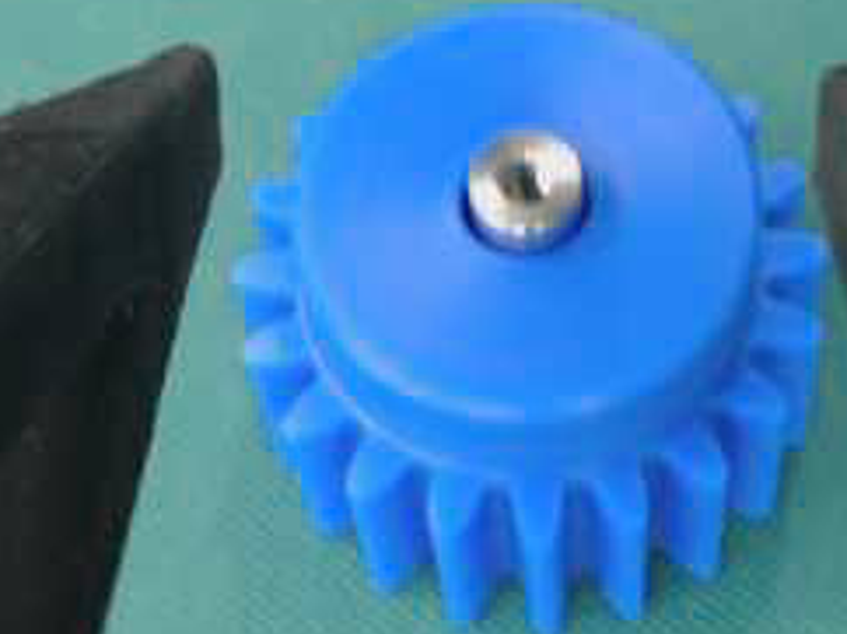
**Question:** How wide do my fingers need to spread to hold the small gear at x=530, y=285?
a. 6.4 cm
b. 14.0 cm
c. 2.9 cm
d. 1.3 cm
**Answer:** a

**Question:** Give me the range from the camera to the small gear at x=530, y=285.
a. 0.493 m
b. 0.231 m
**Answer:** b

